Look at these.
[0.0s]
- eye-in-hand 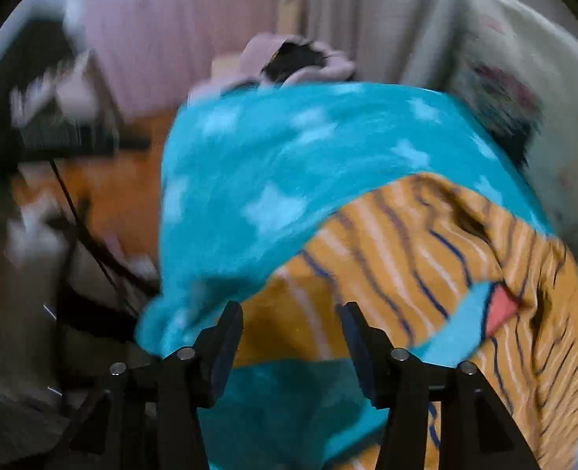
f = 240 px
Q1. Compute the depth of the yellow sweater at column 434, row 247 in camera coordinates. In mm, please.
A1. Roughly 177 mm

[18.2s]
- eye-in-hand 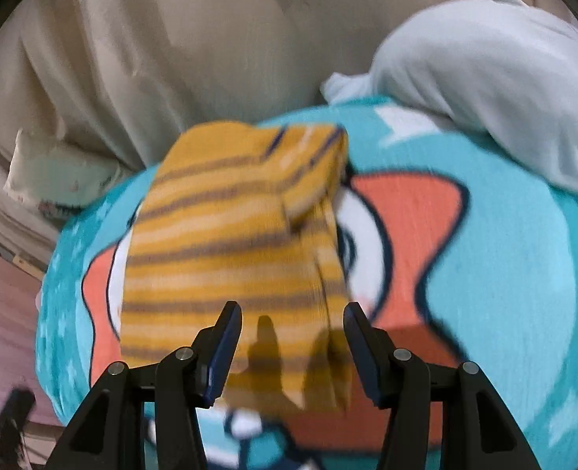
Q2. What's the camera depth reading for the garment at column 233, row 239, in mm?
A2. Roughly 163 mm

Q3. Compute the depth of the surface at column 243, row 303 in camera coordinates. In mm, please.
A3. Roughly 152 mm

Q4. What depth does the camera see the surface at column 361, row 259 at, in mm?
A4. Roughly 188 mm

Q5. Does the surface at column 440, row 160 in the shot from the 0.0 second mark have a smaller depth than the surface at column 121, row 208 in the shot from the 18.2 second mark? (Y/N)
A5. Y

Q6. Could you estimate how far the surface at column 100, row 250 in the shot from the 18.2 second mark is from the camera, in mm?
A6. Roughly 337 mm

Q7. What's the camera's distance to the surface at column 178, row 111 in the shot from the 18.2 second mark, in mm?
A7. Roughly 341 mm

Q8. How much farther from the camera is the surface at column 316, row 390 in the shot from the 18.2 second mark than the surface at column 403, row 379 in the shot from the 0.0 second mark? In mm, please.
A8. 60 mm

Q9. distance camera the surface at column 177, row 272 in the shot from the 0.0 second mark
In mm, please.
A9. Roughly 171 mm

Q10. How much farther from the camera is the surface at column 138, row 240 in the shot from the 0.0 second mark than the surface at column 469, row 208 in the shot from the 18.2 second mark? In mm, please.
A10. 856 mm

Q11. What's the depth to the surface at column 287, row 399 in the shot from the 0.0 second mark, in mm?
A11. Roughly 132 mm

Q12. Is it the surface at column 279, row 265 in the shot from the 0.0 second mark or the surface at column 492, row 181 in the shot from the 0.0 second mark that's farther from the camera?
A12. The surface at column 492, row 181 in the shot from the 0.0 second mark

